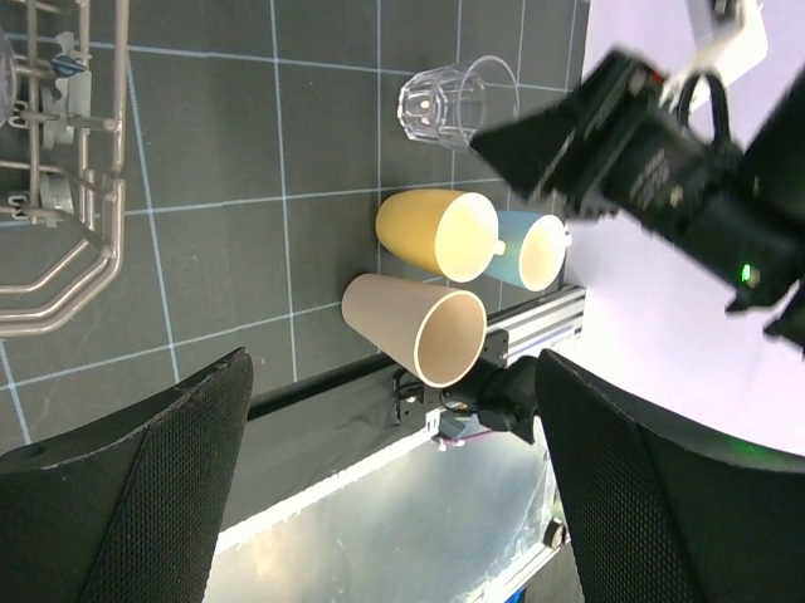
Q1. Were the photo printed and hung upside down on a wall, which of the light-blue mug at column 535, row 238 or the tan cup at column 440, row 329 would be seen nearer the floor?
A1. the light-blue mug

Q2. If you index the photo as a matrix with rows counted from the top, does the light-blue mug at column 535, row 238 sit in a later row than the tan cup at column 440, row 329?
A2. no

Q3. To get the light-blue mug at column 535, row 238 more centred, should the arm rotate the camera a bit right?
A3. yes

